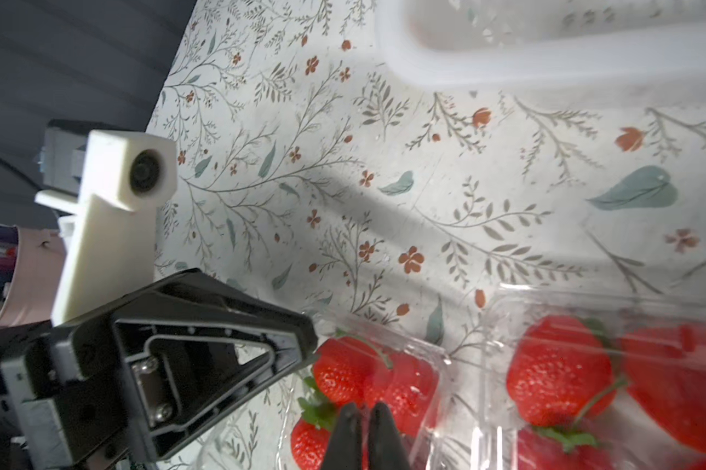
Input: Would the strawberries go between two walls 3.3in apart?
a) No
b) Yes
Output: b
Input: Looking at this photo, what's the depth of the strawberries?
a) 4in
b) 6in
c) 8in
d) 3in
Output: b
